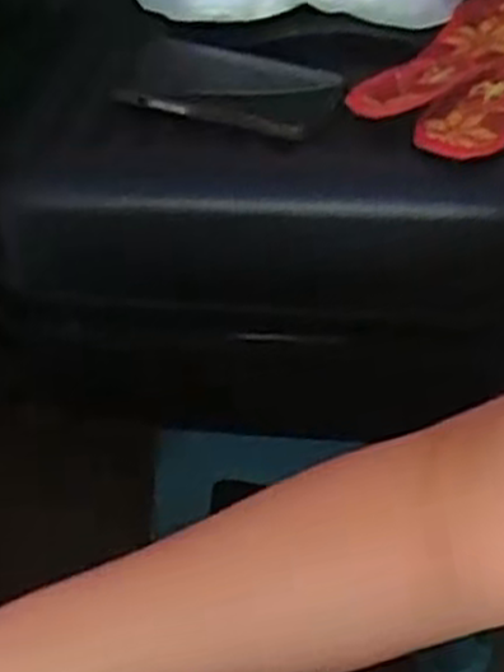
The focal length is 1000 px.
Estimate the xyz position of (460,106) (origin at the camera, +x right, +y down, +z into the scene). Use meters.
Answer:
(0.127, -0.139, 0.614)

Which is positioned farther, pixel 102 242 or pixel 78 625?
pixel 102 242

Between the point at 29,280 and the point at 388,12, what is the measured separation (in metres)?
0.299

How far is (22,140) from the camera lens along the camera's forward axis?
2.213ft

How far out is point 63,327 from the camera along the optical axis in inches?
27.16

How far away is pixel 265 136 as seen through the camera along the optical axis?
2.012ft

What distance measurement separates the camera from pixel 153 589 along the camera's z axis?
16.02 inches

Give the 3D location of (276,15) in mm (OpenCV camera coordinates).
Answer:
(18, -218, 705)

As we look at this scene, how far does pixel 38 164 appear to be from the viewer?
0.658m

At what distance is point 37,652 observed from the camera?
385 mm

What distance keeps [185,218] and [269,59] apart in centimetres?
14.3

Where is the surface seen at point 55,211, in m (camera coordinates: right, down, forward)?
(-0.126, -0.079, 0.660)

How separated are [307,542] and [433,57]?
1.253 feet

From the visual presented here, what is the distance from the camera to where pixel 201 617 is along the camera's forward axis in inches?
16.09

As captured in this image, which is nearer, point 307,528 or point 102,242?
point 307,528

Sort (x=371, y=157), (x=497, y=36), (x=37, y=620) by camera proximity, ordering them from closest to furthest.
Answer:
1. (x=37, y=620)
2. (x=371, y=157)
3. (x=497, y=36)

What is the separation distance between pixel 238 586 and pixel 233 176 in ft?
0.940

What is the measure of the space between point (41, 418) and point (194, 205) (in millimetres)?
196

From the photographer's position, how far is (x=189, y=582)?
41.0cm

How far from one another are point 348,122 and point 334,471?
9.97 inches

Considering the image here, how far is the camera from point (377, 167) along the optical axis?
1.984ft

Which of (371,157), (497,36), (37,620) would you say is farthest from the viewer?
(497,36)

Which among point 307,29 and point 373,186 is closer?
point 373,186
